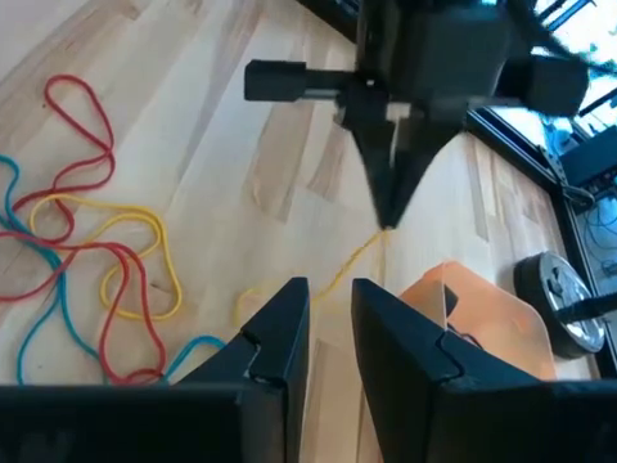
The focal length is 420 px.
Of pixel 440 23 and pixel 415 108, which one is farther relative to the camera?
pixel 415 108

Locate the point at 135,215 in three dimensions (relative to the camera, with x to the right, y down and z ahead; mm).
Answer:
(-110, -10, 263)

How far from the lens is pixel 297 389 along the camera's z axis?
2.67 inches

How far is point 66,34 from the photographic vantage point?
296 millimetres

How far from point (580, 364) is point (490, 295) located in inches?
10.03

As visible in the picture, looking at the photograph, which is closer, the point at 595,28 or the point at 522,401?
the point at 522,401

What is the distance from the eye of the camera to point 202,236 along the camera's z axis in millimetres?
284

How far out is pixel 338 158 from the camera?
413 mm

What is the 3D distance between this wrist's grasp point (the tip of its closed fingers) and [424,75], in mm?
123

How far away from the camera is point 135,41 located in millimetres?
331

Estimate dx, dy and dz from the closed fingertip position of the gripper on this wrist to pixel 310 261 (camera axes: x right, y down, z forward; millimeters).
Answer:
(-7, 6, 220)

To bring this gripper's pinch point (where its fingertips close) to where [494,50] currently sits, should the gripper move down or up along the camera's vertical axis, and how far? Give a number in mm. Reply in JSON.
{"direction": "up", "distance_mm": 94}

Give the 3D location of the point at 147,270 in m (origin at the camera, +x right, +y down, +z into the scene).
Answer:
(-0.098, 0.024, 0.251)

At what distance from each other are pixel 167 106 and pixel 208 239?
11.5 cm

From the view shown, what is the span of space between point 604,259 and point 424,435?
12.139 feet

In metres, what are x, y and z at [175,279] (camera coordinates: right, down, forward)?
(-0.083, 0.030, 0.259)

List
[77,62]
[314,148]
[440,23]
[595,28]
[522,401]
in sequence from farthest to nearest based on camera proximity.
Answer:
[595,28]
[314,148]
[77,62]
[440,23]
[522,401]

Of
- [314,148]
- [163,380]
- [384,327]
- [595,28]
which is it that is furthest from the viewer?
[595,28]

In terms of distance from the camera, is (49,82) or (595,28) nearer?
(49,82)

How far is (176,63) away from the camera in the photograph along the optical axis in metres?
0.346

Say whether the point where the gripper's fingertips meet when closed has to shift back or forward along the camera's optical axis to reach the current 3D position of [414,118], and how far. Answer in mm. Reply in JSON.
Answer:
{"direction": "forward", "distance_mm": 128}

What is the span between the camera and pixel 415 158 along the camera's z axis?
0.805 feet

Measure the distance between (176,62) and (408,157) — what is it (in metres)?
0.219

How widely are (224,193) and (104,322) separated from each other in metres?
0.126

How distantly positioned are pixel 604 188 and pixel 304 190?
3.614m

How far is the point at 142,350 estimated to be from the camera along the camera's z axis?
22.9 centimetres

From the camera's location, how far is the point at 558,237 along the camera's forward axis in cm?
63.7
